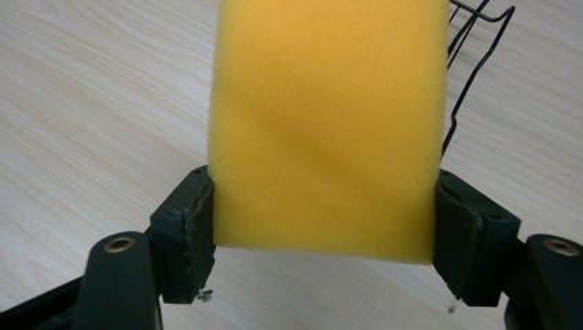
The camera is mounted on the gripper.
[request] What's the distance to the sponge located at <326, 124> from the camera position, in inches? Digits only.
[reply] 3.2
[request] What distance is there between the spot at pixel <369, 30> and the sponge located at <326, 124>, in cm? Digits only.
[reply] 2.8
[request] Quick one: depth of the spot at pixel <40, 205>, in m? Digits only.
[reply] 0.225
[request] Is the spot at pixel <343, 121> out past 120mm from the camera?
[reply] no
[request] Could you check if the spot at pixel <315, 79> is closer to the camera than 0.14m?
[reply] yes
